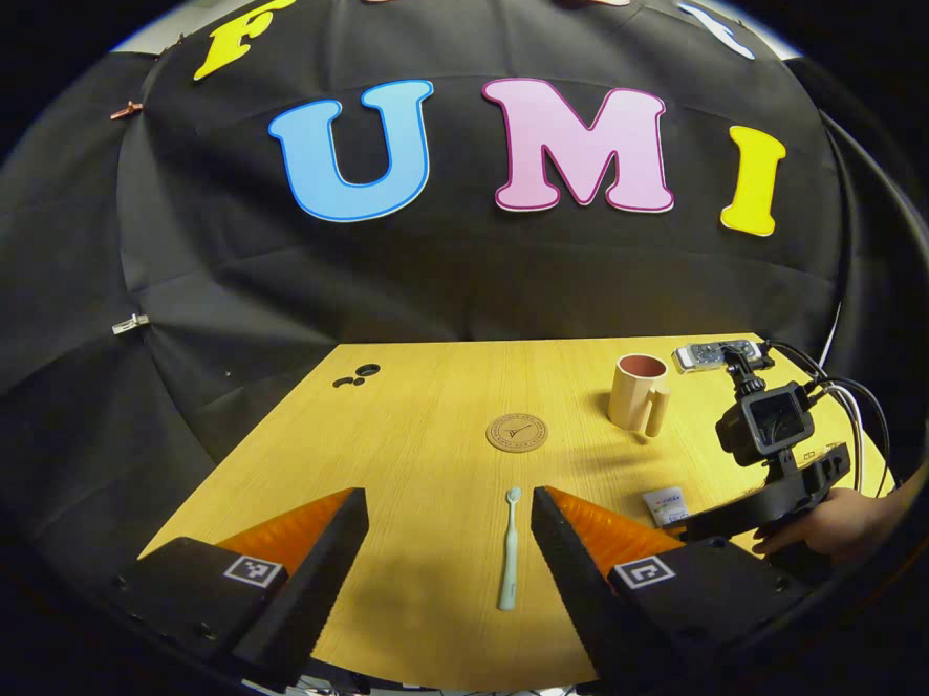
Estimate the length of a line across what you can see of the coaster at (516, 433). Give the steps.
Physical size ≈ 9.0 cm
Edge pixels: (485, 432), (547, 432)
Apparent size = 547 - 485 = 62 px
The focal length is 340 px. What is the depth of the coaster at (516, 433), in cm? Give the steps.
Distance from the camera = focal length × physical size / apparent size = 340 × 9.0 / 62 = 49.4 cm
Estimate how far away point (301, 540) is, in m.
0.10
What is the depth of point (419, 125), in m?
0.48
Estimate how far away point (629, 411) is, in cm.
42.1
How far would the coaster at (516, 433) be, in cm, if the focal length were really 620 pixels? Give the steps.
Distance from the camera = focal length × physical size / apparent size = 620 × 9.0 / 62 = 90.0 cm
